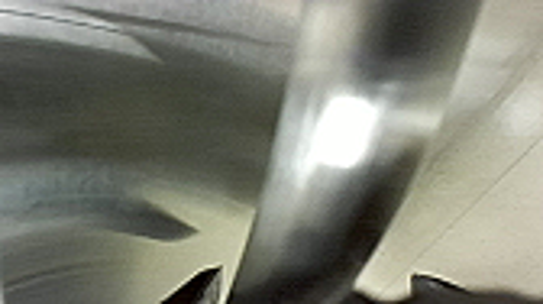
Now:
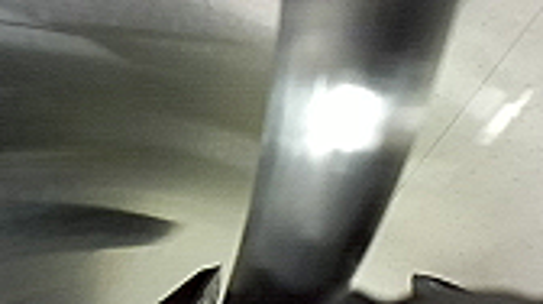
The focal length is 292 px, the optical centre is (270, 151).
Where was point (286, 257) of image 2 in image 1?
moved
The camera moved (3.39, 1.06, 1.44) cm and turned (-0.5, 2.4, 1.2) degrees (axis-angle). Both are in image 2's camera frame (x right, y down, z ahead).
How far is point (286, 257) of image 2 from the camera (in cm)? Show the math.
In image 1: it moved, so can't triangulate
Depth ≈ 8.2 cm
